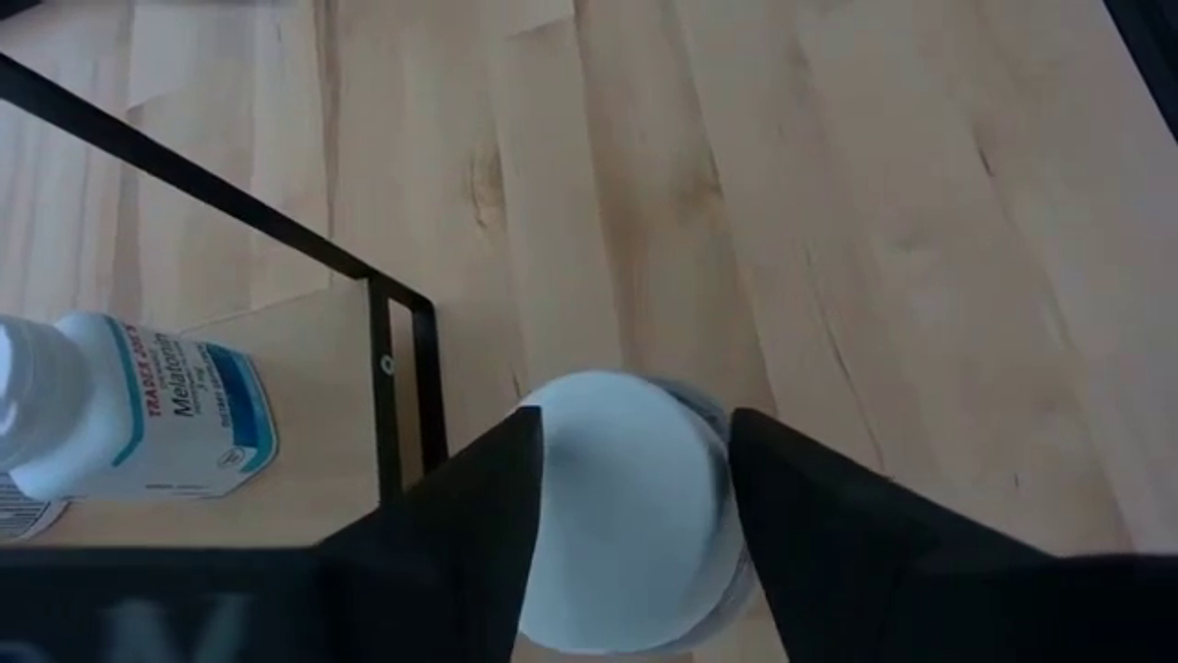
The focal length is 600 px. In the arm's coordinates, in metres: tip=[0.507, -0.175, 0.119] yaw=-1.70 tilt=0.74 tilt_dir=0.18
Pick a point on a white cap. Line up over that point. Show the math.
White cap: pixel (617, 507)
Where the gripper would land: (648, 441)
Offset right in the image ≈ -0.005 m
Offset up in the image ≈ -0.012 m
Image right, in the arm's axes = (cos(yaw), sin(yaw)) = (cos(-1.70), sin(-1.70)) = (-0.129, -0.992)
Image up, in the arm's axes = (-sin(yaw), cos(yaw)) = (0.992, -0.129)
Move = offset right × image right + offset up × image up = -0.005 × (-0.129, -0.992) + (-0.012) × (0.992, -0.129) = (-0.011, 0.007) m
Goal = tip + move = (0.507, -0.175) + (-0.011, 0.007) = (0.496, -0.168) m
Distance to move = √((-0.011)² + 0.007²) = 0.013 m
Lined up before the move (within 0.02 m)? 0.013 < 0.02, so yes
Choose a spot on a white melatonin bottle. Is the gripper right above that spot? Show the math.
White melatonin bottle: pixel (129, 406)
Where the gripper would land: (648, 441)
Offset right in the image ≈ -0.146 m
Offset up in the image ≈ 0.017 m
Image right, in the arm's axes = (cos(yaw), sin(yaw)) = (cos(-1.70), sin(-1.70)) = (-0.129, -0.992)
Image up, in the arm's axes = (-sin(yaw), cos(yaw)) = (0.992, -0.129)
Move = offset right × image right + offset up × image up = -0.146 × (-0.129, -0.992) + 0.017 × (0.992, -0.129) = (0.036, 0.143) m
Goal = tip + move = (0.507, -0.175) + (0.036, 0.143) = (0.543, -0.032) m
Distance to move = √(0.036² + 0.143²) = 0.147 m
Lined up (within 0.02 m)? 0.147 ≥ 0.02, so no
